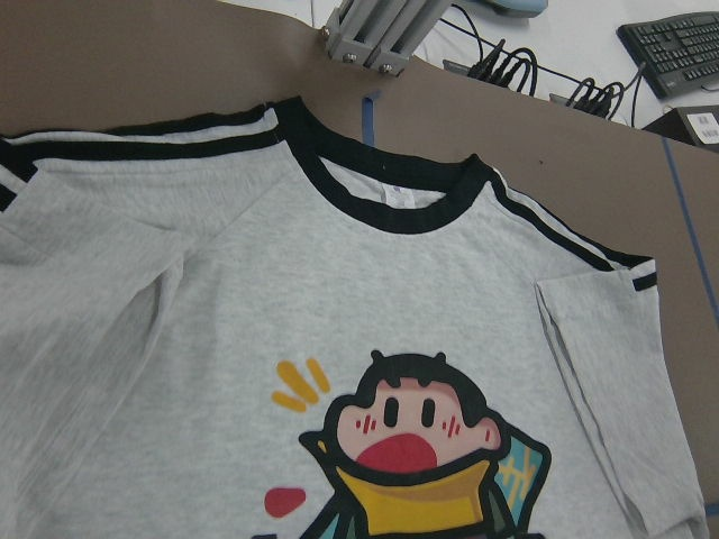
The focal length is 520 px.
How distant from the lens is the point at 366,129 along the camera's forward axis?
40.5 centimetres

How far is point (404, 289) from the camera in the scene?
1.209 ft

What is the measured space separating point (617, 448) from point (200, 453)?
313mm

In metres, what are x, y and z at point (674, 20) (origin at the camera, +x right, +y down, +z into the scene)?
(0.542, -0.435, 0.895)

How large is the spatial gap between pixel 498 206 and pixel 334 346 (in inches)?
7.79

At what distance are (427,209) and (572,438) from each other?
204mm

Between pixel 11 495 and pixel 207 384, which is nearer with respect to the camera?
pixel 11 495

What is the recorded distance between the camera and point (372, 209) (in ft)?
1.240

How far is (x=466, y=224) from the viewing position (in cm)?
41.5

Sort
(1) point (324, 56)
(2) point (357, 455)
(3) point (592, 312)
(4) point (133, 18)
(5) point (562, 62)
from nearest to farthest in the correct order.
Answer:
(2) point (357, 455), (4) point (133, 18), (1) point (324, 56), (3) point (592, 312), (5) point (562, 62)

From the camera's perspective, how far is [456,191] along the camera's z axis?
16.54 inches

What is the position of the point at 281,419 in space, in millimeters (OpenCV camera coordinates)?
(-45, 84, 298)

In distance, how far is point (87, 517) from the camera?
242mm

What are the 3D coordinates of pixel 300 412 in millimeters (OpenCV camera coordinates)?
(-35, 82, 304)

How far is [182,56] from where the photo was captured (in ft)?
1.156

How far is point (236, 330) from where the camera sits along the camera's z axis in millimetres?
304

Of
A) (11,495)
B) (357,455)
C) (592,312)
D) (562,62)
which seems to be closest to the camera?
(11,495)

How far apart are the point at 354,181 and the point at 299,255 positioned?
0.254ft

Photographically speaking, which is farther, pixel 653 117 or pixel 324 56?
pixel 653 117

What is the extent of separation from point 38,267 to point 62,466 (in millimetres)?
100

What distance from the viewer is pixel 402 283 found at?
370mm

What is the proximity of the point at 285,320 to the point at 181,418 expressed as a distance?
82mm

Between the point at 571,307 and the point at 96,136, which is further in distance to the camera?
the point at 571,307
